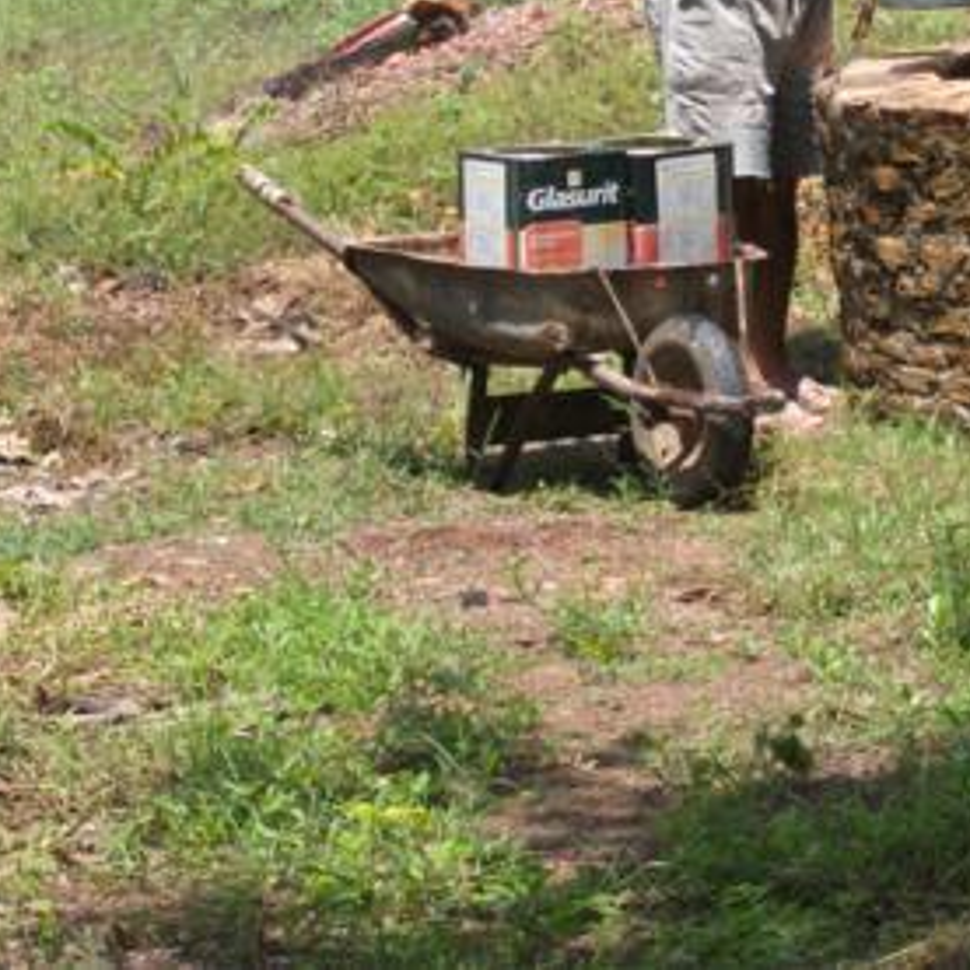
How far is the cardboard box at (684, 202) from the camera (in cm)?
872.7
